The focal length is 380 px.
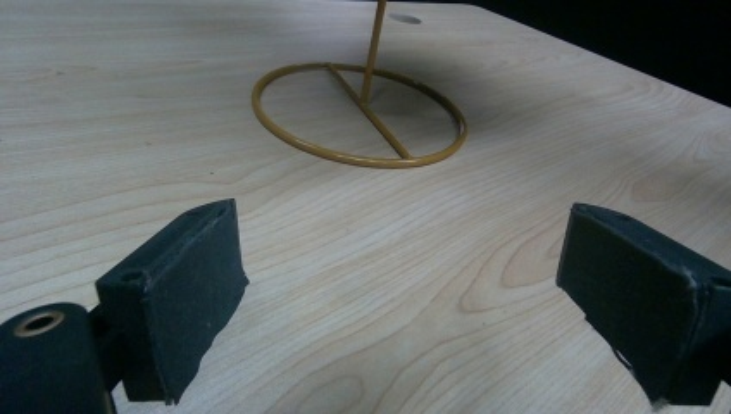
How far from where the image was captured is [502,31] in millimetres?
577

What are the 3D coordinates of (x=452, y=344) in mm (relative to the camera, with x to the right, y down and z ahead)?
(33, 53, 144)

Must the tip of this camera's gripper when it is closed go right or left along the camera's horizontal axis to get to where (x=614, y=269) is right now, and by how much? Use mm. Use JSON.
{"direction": "right", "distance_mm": 41}

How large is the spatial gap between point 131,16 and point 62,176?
0.860ft

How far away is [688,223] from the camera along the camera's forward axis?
0.790 ft

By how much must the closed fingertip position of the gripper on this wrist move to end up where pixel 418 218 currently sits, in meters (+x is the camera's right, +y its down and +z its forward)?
(0.018, -0.002, 0.086)

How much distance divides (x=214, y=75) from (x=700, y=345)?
1.044 ft

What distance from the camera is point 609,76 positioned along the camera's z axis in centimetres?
48.7

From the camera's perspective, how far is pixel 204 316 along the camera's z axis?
0.076m

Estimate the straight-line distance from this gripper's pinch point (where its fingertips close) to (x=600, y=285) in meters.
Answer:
0.054

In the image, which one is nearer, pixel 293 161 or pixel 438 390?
pixel 438 390

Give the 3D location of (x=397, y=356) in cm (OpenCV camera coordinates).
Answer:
(1.2, 5.4, 13.7)

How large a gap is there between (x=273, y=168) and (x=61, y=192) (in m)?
0.098

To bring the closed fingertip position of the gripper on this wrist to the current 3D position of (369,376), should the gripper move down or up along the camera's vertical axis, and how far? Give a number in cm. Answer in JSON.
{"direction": "down", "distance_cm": 5.1}

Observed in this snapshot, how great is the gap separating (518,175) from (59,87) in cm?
30.8

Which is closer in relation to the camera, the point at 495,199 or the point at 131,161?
the point at 131,161

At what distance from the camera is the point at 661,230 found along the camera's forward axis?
0.748 ft

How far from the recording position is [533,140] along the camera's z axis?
0.299 metres

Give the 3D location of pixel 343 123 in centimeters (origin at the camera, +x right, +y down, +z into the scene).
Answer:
(-1.6, -6.0, 26.8)

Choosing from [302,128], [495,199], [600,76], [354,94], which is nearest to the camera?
[495,199]

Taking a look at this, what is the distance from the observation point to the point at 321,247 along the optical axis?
172 mm

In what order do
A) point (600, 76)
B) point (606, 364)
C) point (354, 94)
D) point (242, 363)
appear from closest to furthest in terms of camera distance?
point (242, 363), point (606, 364), point (354, 94), point (600, 76)

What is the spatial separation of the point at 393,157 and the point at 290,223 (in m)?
0.091

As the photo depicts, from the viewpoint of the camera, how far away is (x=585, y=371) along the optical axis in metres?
0.144

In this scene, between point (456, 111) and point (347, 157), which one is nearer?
point (347, 157)

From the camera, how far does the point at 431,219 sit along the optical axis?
20.0 cm

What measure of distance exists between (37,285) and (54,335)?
0.108 m
